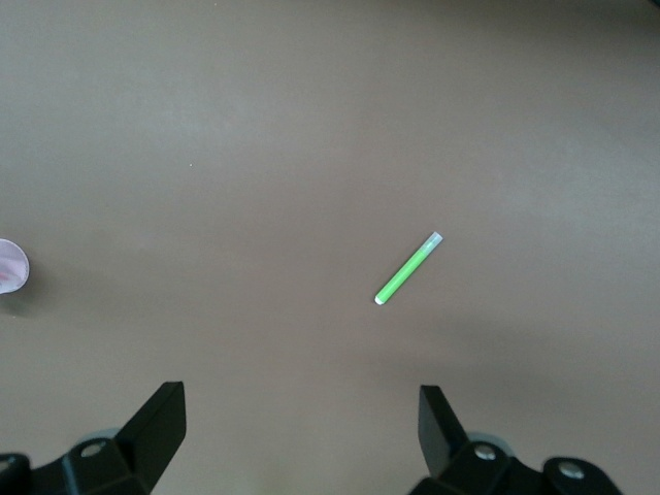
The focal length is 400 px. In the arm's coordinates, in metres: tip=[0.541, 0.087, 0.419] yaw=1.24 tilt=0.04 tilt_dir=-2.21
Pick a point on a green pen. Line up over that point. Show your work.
Green pen: at (431, 242)
Going straight down, the gripper lands at: (334, 260)
Offset right in the image ≈ 0.138 m
Offset up in the image ≈ 0.024 m
Image right, in the arm's axes = (cos(yaw), sin(yaw)) = (cos(1.24), sin(1.24)) = (0.325, 0.946)
Image up, in the arm's axes = (-sin(yaw), cos(yaw)) = (-0.946, 0.325)
Move = offset right · image right + offset up · image up = 0.138 · (0.325, 0.946) + 0.024 · (-0.946, 0.325) = (0.022, 0.138) m
New position = tip + move = (0.541, 0.087) + (0.022, 0.138) = (0.563, 0.225) m
Distance to move = √(0.022² + 0.138²) = 0.140 m
Lined up already (within 0.02 m)? 0.140 ≥ 0.02, so no
